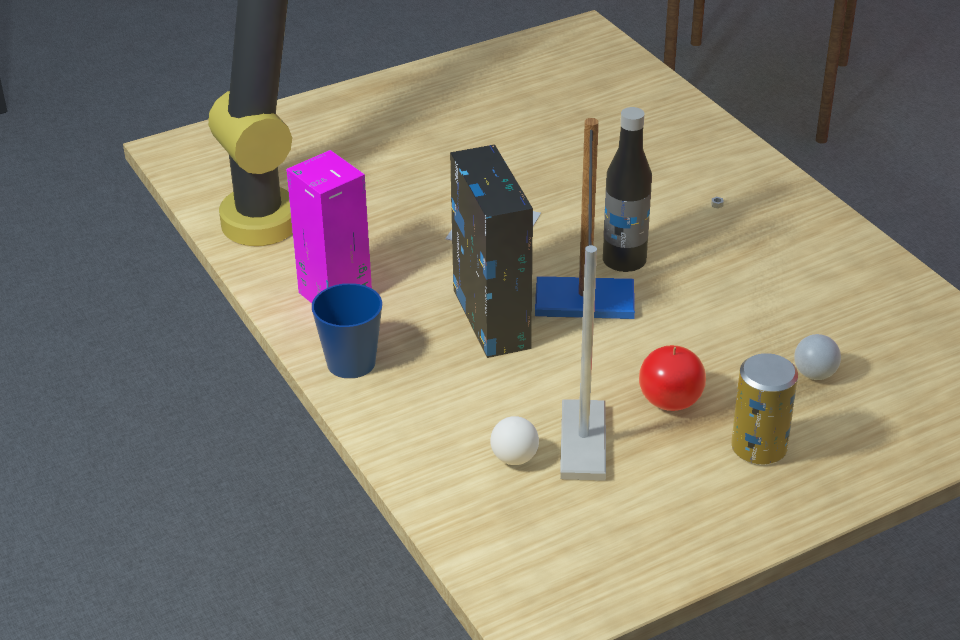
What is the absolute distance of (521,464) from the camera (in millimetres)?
1948

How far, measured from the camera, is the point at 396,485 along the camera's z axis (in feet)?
6.306

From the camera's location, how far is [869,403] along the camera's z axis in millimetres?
2026

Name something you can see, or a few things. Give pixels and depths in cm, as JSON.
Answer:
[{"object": "ball", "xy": [817, 357], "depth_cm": 202.4}]

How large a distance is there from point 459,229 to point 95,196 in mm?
1919

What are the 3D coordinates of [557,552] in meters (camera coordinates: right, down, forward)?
(0.086, 0.258, 1.837)

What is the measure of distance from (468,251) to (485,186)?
0.346 ft

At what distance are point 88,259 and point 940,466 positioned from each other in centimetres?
220.8

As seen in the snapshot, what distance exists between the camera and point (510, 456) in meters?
1.916

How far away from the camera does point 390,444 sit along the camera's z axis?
1.977 m

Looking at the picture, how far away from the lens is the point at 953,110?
4.075 metres

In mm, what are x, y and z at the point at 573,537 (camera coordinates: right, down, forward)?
(105, 243, 1855)

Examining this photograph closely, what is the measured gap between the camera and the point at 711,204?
2362 millimetres

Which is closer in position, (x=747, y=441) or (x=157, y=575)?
(x=747, y=441)

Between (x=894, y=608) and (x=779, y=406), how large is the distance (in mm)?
1080

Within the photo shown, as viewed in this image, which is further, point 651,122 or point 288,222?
point 651,122

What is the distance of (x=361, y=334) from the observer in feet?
6.626

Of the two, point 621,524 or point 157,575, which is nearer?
point 621,524
